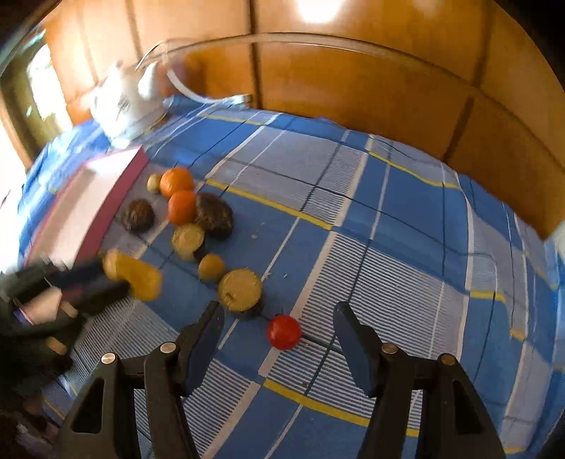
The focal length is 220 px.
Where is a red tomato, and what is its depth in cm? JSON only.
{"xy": [283, 330], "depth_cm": 14.6}
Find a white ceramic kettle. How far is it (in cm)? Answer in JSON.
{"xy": [126, 104], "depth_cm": 27.2}
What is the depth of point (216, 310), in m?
0.11
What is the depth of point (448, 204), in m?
0.23
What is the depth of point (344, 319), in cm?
9.6
